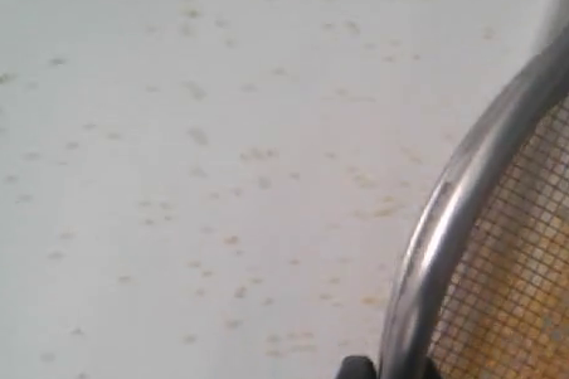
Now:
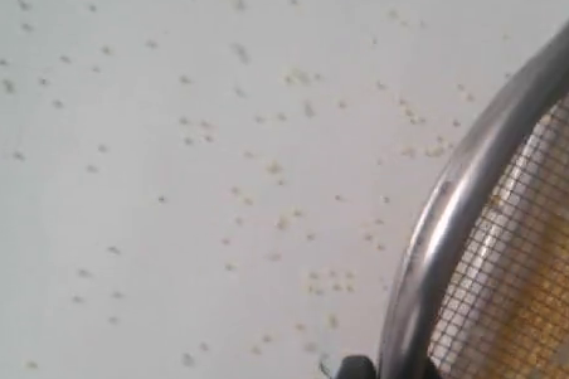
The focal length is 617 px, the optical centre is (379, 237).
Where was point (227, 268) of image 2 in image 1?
[189, 336]
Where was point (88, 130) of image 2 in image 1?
[50, 212]
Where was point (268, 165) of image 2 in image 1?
[225, 234]
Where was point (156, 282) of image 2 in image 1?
[119, 354]
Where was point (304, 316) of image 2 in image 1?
[266, 378]
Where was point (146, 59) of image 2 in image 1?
[105, 143]
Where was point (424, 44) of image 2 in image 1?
[367, 116]
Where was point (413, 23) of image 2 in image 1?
[355, 97]
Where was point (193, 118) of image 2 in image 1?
[151, 195]
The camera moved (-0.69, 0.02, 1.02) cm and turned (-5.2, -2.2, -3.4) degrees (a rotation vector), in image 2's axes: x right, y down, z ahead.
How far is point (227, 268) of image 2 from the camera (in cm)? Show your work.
In image 1: (189, 336)
Lens distortion: small
With the camera's turn undone = (189, 336) rotated by (5.2, 2.2, 3.4) degrees = (213, 268)
Disparity in x = 213 − 227 = -14 px
Pixels from centre = 213 − 379 = -166 px
Depth = (focal length × move right − pixels from centre × move ahead) ÷ disparity = (617 × (-0.69) − (-166) × 1.02) ÷ (-14) = (-425.73 − (-169.32)) ÷ (-14) = -256.41 ÷ (-14) = 18.3 cm
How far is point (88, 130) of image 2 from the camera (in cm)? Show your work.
In image 1: (50, 212)
Lens distortion: small
With the camera's turn undone = (50, 212) rotated by (5.2, 2.2, 3.4) degrees = (81, 138)
Disparity in y = 138 − 130 = 8 px, too small to triangulate
Depth ≈ 16.8 cm
